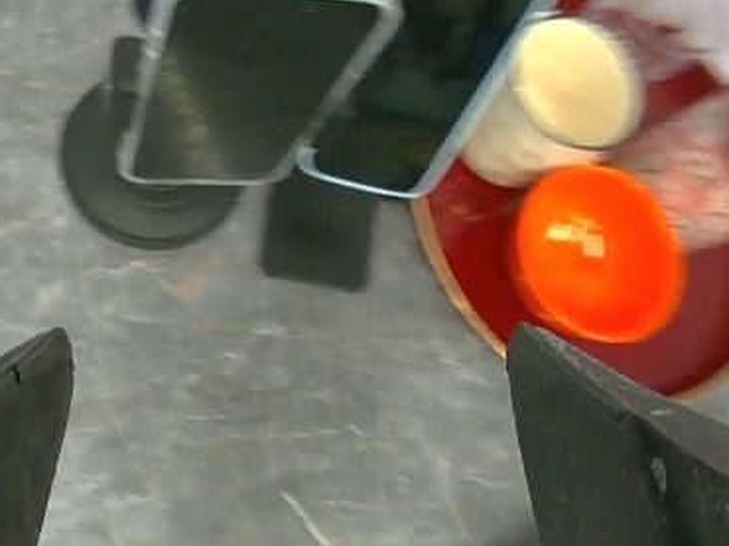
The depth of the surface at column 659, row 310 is 49.2 centimetres.
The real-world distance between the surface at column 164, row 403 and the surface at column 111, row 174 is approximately 13.4 centimetres.
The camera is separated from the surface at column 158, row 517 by 42.0 centimetres.
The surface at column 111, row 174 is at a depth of 43.2 centimetres.
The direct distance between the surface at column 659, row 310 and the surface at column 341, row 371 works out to 19.9 centimetres.
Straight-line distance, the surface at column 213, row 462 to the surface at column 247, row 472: 2.0 centimetres.
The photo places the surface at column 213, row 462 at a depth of 43.6 centimetres.
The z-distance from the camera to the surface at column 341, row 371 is 47.5 centimetres.
